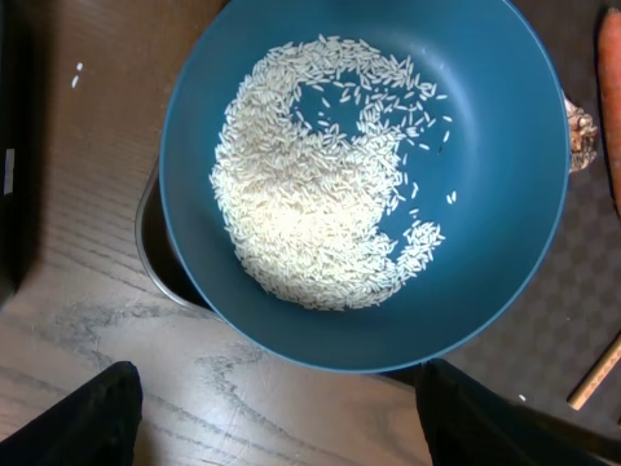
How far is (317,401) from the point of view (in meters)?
0.28

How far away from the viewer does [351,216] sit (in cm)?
24.6

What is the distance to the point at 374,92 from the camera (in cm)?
23.8

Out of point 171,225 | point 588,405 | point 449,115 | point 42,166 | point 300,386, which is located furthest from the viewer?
point 588,405

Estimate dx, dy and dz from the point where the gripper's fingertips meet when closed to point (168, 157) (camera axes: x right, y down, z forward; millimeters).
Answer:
(-56, -68, 91)

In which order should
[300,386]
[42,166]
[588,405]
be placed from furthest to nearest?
[588,405], [300,386], [42,166]

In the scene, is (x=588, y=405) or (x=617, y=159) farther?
(x=588, y=405)

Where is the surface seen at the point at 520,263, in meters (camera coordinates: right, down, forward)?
(0.110, 0.016, 0.229)

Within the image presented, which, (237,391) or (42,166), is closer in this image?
(42,166)

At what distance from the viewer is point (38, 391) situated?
241 mm

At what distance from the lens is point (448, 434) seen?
8.3 centimetres

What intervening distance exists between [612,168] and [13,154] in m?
0.34

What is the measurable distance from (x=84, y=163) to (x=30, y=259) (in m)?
0.06

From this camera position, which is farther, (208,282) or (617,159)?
(617,159)

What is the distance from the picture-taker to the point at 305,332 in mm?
229

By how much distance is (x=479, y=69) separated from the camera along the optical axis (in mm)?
229

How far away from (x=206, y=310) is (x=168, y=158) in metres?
0.10

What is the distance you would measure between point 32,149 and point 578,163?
0.32 meters

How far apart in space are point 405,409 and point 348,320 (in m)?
0.09

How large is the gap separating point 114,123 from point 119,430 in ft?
0.61

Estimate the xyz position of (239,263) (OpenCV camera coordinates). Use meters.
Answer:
(-0.040, 0.017, 0.235)

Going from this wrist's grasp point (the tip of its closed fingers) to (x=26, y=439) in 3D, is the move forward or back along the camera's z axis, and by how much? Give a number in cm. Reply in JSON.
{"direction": "back", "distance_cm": 3.7}

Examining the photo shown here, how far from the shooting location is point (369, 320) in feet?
0.82

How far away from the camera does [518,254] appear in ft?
0.76

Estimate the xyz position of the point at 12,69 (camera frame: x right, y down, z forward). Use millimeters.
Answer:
(-142, -78, 188)

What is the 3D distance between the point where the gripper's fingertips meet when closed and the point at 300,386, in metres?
0.19

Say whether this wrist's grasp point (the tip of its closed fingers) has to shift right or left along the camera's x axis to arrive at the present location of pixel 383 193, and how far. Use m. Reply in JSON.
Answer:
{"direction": "right", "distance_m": 0.050}
